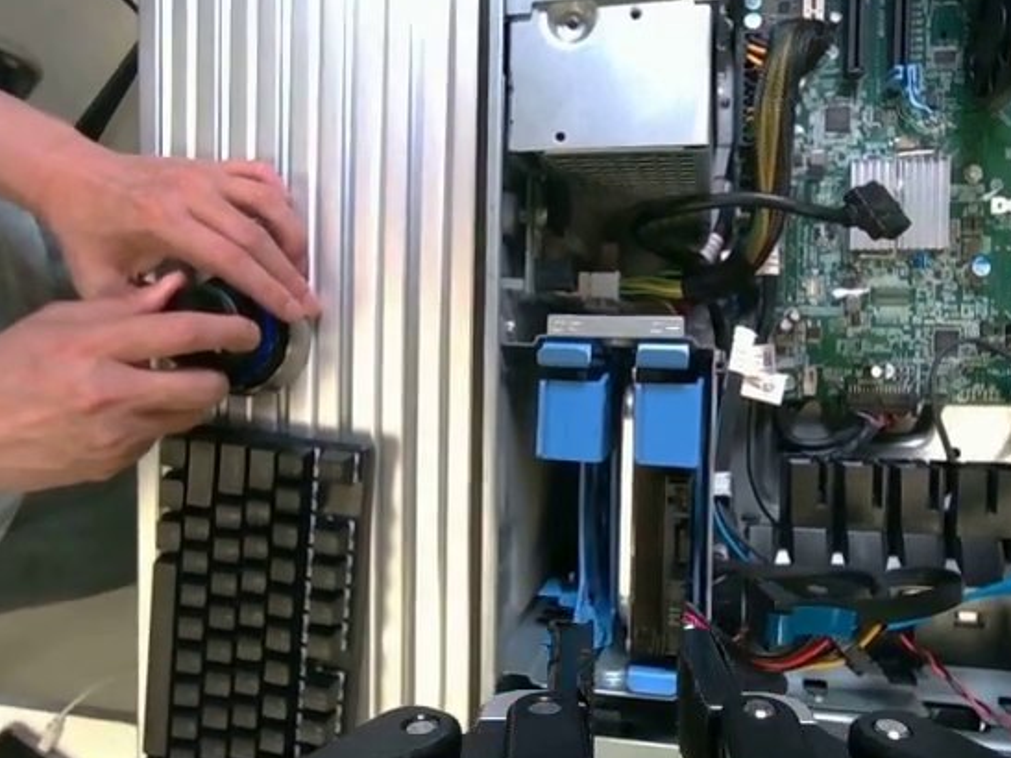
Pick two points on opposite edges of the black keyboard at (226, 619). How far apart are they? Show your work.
Real size ≈ 12.1 cm
Edges: (152, 614), (358, 628)
Size in pixels = √((358 - 152)² + (628 - 614)²) = 206 px
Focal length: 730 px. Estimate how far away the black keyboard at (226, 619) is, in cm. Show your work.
Depth = focal length · real size / size in pixels = 730 · 12.1 / 206 = 42.9 cm
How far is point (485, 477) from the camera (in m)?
0.229
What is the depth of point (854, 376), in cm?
35.2
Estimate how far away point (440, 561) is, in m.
0.419
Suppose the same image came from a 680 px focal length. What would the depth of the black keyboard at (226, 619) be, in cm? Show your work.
Depth = focal length · real size / size in pixels = 680 · 12.1 / 206 = 39.9 cm
